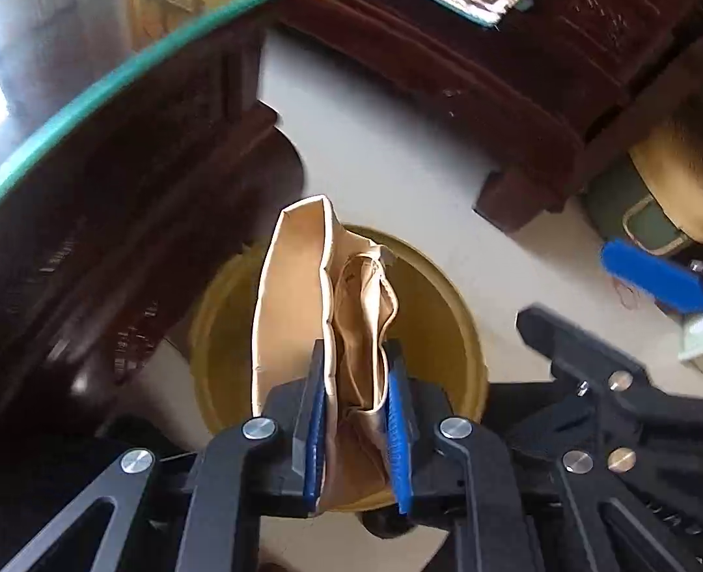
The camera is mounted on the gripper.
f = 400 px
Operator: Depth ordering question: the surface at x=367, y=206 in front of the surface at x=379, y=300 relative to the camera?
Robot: No.
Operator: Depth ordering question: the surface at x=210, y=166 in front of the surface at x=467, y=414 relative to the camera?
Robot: Yes.
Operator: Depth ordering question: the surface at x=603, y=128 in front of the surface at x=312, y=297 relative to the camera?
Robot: No.
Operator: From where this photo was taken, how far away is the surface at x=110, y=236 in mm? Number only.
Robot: 234
